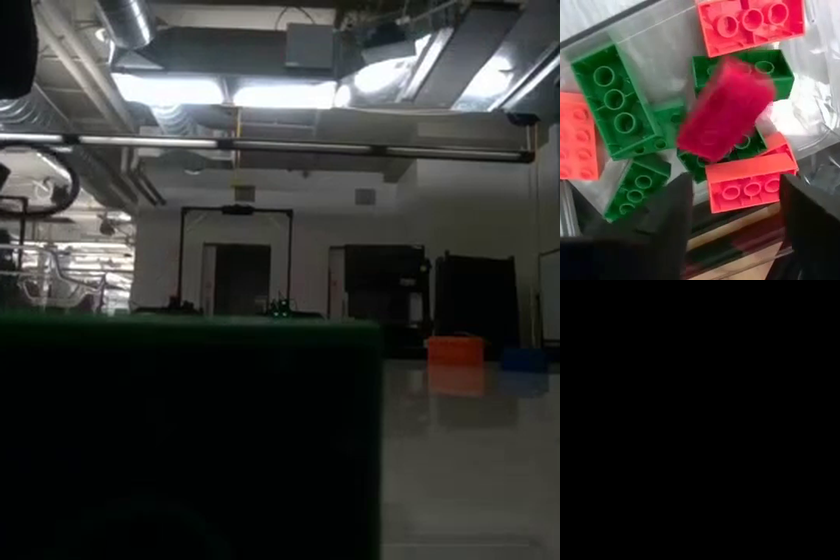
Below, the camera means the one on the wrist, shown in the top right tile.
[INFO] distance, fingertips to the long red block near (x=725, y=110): 39 mm
